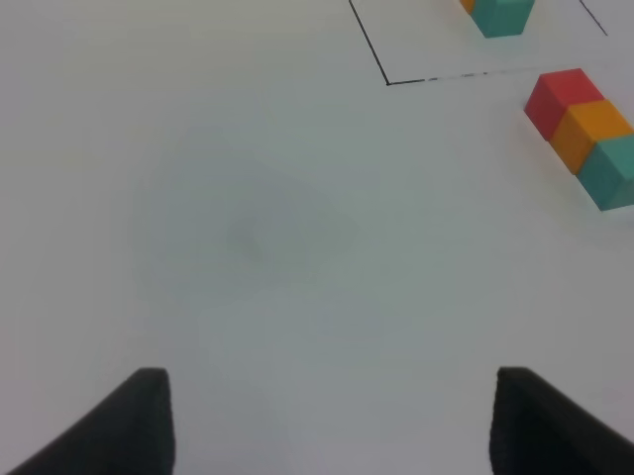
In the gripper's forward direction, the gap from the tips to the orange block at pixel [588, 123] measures 35.1cm.
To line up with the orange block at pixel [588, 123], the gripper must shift right.
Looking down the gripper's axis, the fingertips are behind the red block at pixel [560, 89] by 38.5cm.
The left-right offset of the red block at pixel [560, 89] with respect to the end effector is 18.7cm to the right.
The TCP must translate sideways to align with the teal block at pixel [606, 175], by 20.5cm to the right.
